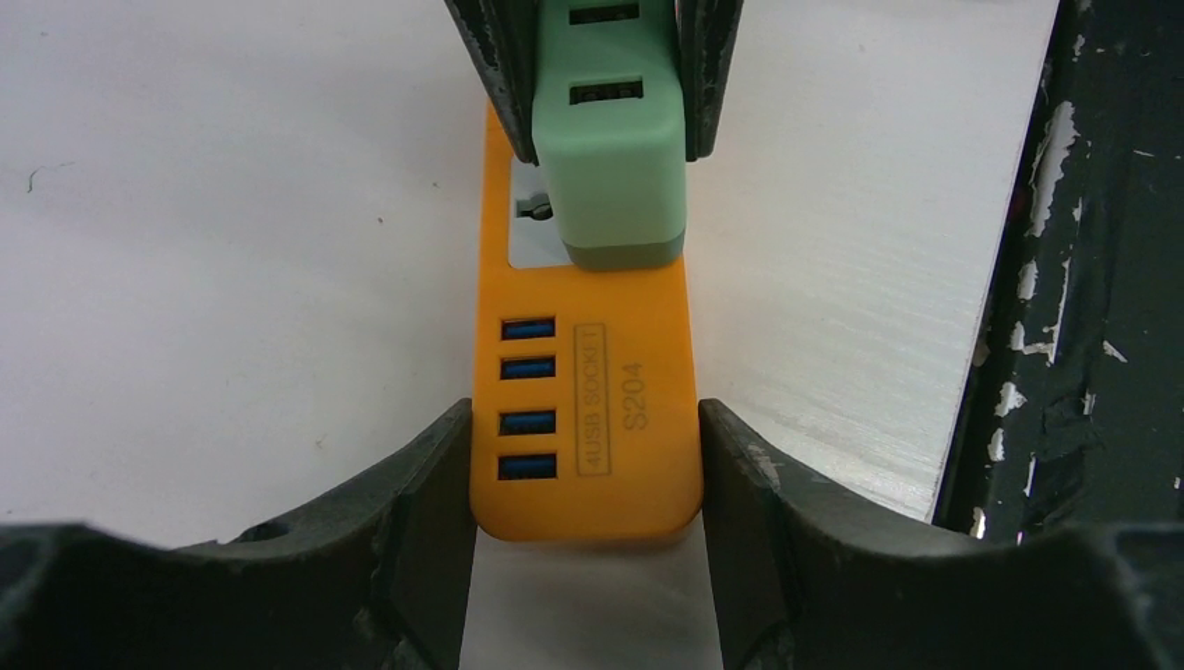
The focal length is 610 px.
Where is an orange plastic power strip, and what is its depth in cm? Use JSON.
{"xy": [585, 426], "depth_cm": 12.5}
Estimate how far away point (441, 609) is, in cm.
10.1
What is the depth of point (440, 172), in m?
0.192
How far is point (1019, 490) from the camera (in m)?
0.139
